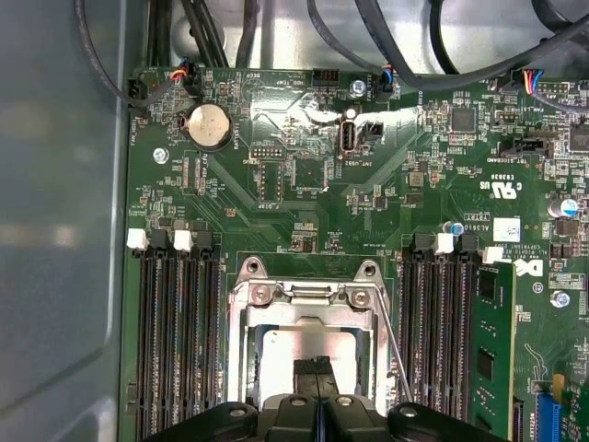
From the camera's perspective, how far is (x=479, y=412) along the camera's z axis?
0.161 metres

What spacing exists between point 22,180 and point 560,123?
8.91 inches

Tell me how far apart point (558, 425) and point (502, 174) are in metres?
0.118

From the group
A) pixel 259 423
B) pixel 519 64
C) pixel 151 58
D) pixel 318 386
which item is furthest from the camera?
pixel 151 58

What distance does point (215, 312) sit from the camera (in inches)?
6.81

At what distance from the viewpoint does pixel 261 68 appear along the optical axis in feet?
0.582

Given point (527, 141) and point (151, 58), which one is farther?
point (151, 58)

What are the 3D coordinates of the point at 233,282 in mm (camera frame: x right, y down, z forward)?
(-28, 27, 175)

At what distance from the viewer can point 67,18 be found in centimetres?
13.1

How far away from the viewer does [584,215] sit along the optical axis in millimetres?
175

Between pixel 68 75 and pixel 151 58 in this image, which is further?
pixel 151 58

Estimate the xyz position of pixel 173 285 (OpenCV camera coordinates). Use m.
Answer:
(-0.056, 0.029, 0.172)

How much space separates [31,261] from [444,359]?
0.173 meters

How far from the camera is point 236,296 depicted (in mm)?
172

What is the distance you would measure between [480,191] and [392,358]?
0.091 m

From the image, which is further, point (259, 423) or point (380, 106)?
point (380, 106)

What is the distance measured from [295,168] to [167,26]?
0.347 ft

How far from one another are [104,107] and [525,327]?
0.220 m

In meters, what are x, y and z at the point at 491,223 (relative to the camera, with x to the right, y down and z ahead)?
(0.097, -0.001, 0.176)

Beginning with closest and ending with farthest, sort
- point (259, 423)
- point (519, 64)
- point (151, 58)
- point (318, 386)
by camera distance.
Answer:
point (259, 423) < point (318, 386) < point (519, 64) < point (151, 58)

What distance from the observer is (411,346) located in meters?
0.172

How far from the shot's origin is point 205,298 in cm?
17.3

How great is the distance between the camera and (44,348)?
124 mm
